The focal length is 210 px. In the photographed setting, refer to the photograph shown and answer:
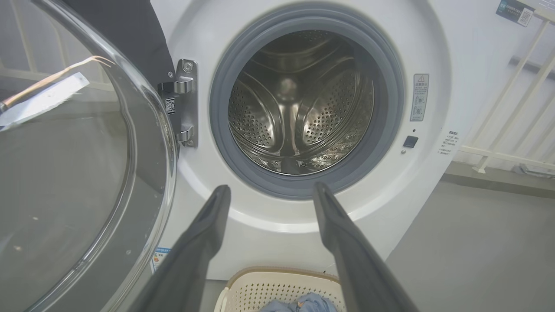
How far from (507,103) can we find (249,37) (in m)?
1.744

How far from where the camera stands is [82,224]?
0.225 meters

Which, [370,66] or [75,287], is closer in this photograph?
[75,287]

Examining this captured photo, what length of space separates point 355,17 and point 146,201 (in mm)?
358

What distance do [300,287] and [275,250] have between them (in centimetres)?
10.8

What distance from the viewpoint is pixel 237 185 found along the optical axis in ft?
1.370

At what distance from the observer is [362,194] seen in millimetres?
448

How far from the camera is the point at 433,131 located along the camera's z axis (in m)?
0.377

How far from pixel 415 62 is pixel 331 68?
34.4cm

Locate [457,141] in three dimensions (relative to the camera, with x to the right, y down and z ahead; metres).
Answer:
(0.332, -0.046, 0.379)

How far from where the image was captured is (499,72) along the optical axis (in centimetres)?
32.2

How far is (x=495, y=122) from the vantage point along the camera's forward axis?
4.240 feet

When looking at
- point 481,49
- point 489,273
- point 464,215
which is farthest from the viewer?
point 464,215

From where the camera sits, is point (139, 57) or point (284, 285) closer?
point (139, 57)

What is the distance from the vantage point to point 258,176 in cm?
41.4

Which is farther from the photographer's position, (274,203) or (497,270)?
(497,270)

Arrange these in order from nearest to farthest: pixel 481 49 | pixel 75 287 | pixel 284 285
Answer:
pixel 75 287, pixel 481 49, pixel 284 285

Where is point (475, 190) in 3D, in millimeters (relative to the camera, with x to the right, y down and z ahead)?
(1301, 158, 1343)

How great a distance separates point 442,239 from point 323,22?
0.993 meters

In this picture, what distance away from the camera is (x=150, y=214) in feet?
0.689

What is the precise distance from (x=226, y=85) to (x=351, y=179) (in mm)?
295

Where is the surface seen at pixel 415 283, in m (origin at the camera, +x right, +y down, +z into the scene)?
(0.441, 0.378, 0.660)

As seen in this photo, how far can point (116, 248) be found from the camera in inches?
8.57
